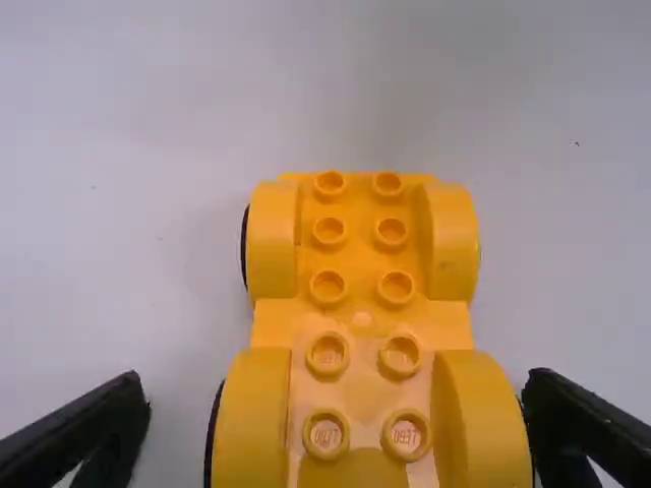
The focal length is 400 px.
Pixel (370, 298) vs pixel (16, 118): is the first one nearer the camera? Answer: Yes.
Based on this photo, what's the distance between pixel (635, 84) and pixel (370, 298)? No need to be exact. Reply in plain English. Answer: Close to 176 millimetres.
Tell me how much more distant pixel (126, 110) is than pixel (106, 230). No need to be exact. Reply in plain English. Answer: 33 millimetres.
